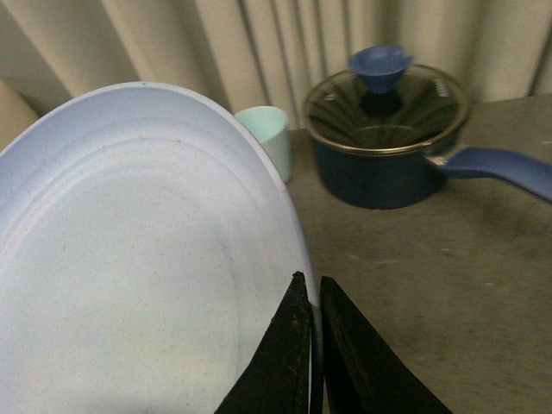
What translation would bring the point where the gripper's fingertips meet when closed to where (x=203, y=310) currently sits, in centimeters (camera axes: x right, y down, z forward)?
(-3.5, 1.5, 2.7)

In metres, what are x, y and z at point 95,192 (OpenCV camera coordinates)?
(-0.092, -0.009, 0.174)

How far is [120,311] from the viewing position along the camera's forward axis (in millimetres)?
144

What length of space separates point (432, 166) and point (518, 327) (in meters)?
0.152

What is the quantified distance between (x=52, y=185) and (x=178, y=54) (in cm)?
32.3

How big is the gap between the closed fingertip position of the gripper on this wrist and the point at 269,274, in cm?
2.0

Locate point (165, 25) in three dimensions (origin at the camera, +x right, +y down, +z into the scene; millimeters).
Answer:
(-136, -228, 417)

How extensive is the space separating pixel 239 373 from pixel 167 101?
0.111 metres

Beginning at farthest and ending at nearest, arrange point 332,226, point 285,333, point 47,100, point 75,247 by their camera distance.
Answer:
point 47,100 → point 332,226 → point 75,247 → point 285,333

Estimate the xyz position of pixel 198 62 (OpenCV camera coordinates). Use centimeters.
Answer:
(-10.6, -20.4, 46.9)

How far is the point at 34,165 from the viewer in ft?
0.593

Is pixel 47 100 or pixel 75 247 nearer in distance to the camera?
pixel 75 247

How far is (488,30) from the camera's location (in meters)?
0.418

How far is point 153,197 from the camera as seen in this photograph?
15.6 cm

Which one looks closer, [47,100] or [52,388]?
[52,388]

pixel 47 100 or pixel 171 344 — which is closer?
pixel 171 344

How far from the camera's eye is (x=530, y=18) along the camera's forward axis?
0.386 metres

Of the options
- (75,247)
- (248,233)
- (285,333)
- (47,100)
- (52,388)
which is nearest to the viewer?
(285,333)

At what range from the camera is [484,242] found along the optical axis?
12.75 inches

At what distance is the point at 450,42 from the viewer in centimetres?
41.9

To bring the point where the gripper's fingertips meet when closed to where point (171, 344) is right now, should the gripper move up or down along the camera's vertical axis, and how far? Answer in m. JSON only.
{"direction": "down", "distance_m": 0.028}

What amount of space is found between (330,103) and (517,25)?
9.48 inches

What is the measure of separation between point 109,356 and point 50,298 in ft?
0.171

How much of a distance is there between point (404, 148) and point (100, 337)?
273 millimetres

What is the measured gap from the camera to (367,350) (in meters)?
0.071

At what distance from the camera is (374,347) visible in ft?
0.235

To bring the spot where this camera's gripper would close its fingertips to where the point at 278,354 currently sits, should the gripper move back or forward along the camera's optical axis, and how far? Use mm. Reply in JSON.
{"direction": "back", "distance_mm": 32}
